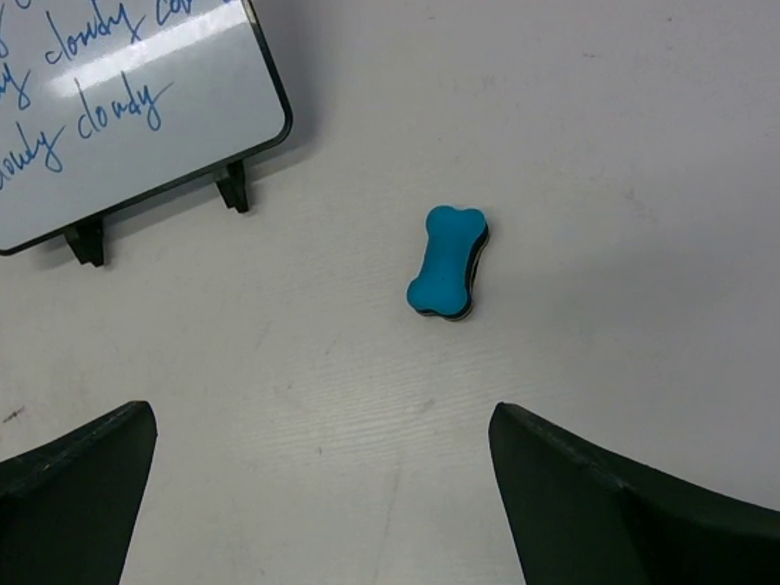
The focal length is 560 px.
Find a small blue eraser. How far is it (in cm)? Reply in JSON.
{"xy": [440, 291], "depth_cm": 35.2}
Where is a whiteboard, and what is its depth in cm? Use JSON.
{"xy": [60, 108], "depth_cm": 43.6}
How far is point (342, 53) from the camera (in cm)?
44.4
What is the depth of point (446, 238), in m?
0.357
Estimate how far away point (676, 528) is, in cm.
7.0
